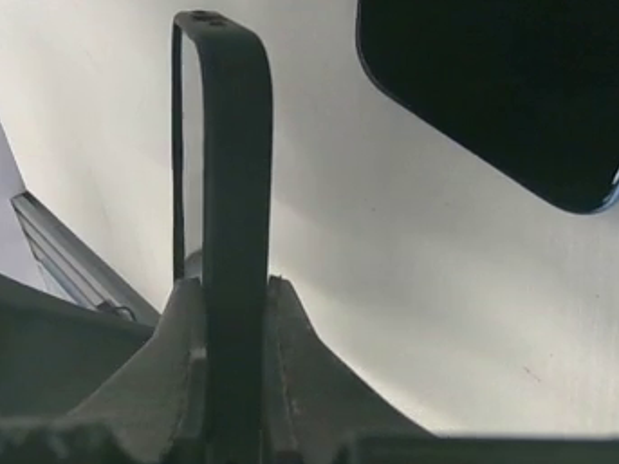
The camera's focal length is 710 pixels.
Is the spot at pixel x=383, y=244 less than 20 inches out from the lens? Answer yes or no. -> Yes
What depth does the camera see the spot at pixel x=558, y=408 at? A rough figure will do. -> 7 inches
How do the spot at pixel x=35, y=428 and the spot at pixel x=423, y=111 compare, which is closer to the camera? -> The spot at pixel x=35, y=428
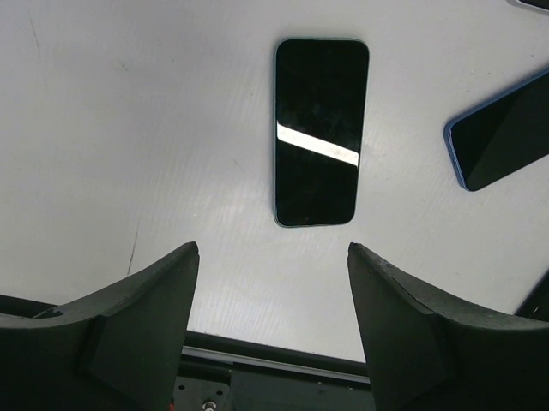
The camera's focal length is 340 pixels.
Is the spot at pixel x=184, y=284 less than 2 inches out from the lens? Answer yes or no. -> No
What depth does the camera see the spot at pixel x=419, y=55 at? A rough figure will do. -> 10 inches
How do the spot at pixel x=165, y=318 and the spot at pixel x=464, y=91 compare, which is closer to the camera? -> The spot at pixel x=165, y=318
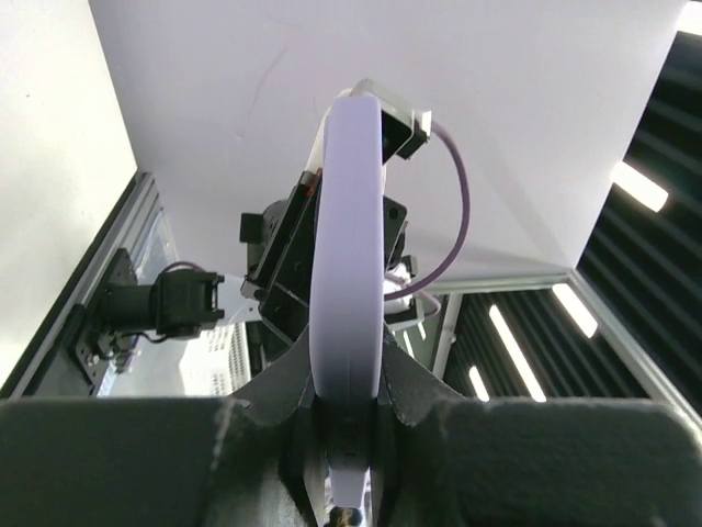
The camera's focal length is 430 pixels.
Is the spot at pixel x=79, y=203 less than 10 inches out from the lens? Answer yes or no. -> No
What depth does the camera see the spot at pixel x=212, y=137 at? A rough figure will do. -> 29 inches
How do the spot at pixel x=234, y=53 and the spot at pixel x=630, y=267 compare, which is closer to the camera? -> The spot at pixel x=234, y=53
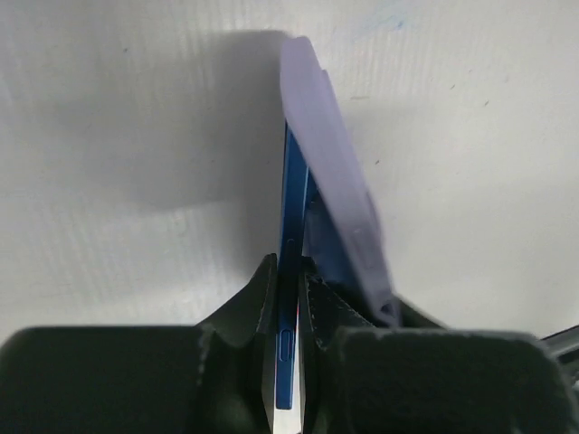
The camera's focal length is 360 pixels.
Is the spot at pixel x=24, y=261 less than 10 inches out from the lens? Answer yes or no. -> Yes
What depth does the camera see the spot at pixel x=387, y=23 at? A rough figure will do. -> 6 inches
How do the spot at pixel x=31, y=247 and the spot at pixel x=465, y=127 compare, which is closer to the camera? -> The spot at pixel x=31, y=247
